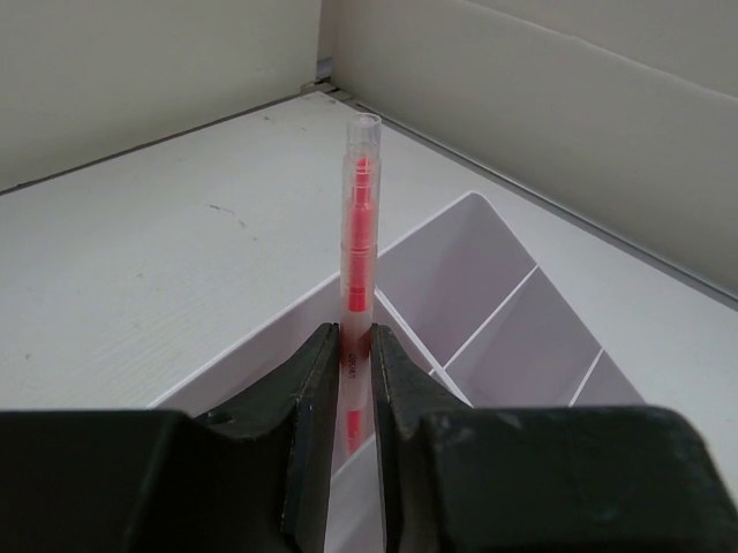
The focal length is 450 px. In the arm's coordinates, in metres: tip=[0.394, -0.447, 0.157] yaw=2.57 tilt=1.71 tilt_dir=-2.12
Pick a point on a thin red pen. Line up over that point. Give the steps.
Thin red pen: pixel (360, 230)
Spot straight below the gripper: (354, 332)
Gap right in the image ≈ -0.004 m
Gap up in the image ≈ -0.003 m
Image right, in the arm's axes = (cos(yaw), sin(yaw)) = (cos(2.57), sin(2.57)) = (-0.841, 0.541)
Image up, in the arm's axes = (-sin(yaw), cos(yaw)) = (-0.541, -0.841)
Move = gap right × image right + gap up × image up = -0.004 × (-0.841, 0.541) + (-0.003) × (-0.541, -0.841) = (0.005, 0.000) m
New position = tip + move = (0.394, -0.447) + (0.005, 0.000) = (0.399, -0.447) m
Length of the move = √(0.005² + 0.000²) = 0.005 m
Lined up already (within 0.02 m)? 0.005 < 0.02, so yes
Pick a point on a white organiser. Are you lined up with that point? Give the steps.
White organiser: pixel (507, 334)
Spot straight below the gripper: (354, 332)
Gap right in the image ≈ 0.097 m
Gap up in the image ≈ 0.072 m
Image right, in the arm's axes = (cos(yaw), sin(yaw)) = (cos(2.57), sin(2.57)) = (-0.841, 0.541)
Image up, in the arm's axes = (-sin(yaw), cos(yaw)) = (-0.541, -0.841)
Move = gap right × image right + gap up × image up = 0.097 × (-0.841, 0.541) + 0.072 × (-0.541, -0.841) = (-0.121, -0.008) m
New position = tip + move = (0.394, -0.447) + (-0.121, -0.008) = (0.273, -0.455) m
Length of the move = √((-0.121)² + (-0.008)²) = 0.121 m
Lined up (within 0.02 m)? 0.121 ≥ 0.02, so no
